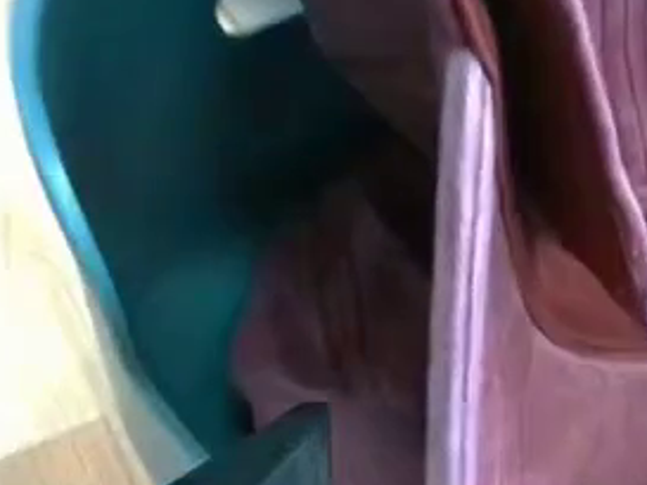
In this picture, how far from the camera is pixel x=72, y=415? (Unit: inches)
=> Close to 7.6 in.
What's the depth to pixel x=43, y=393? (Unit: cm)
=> Roughly 19.4 cm from the viewpoint.
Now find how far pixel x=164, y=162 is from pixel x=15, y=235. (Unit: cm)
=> I get 6.1 cm.
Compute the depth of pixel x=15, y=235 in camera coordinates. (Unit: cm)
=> Depth: 21.4 cm.
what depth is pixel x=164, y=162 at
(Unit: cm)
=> Close to 17.5 cm.
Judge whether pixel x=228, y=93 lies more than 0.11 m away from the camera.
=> Yes
